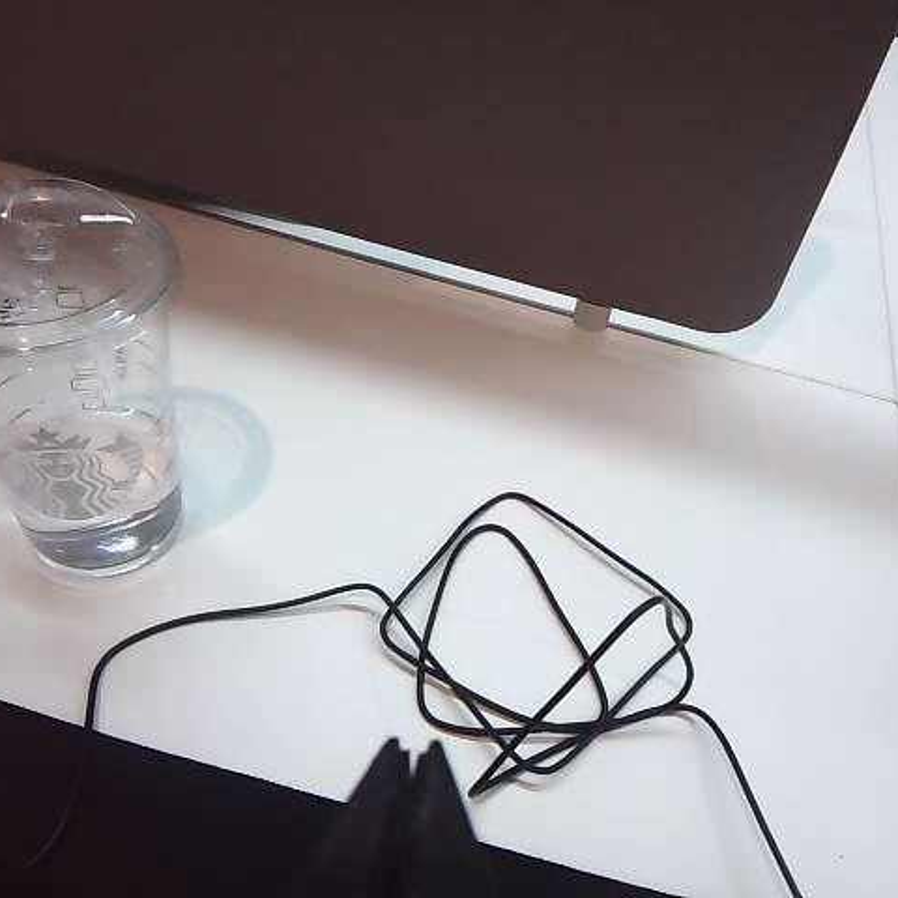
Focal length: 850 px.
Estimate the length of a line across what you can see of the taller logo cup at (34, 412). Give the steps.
True size ≈ 15.2 cm
Endpoints: (31, 180), (37, 551)
Size in the image = √((37 - 31)² + (551 - 180)²) = 371 px
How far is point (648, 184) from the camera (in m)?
0.454
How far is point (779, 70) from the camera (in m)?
0.393
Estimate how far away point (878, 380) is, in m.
0.555
